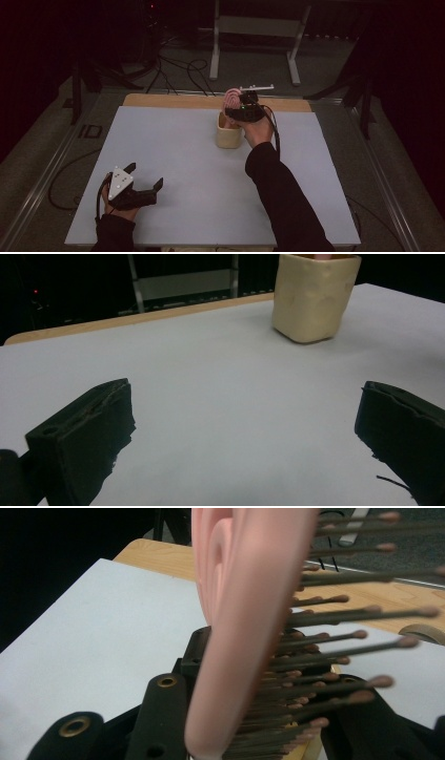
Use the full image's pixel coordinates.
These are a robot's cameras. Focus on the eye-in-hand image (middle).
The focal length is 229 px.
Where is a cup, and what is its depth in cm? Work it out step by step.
Position in the image: (315, 296)
Endpoints: (274, 293), (347, 300)
Size in the image = √((347 − 274)² + (300 − 293)²) = 73 px
Actual size ≈ 9.8 cm
Distance = focal length × actual size / size in the image = 229 × 9.8 / 73 = 30.7 cm
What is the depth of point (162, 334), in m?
0.355
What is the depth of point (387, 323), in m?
0.394
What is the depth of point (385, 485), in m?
0.164
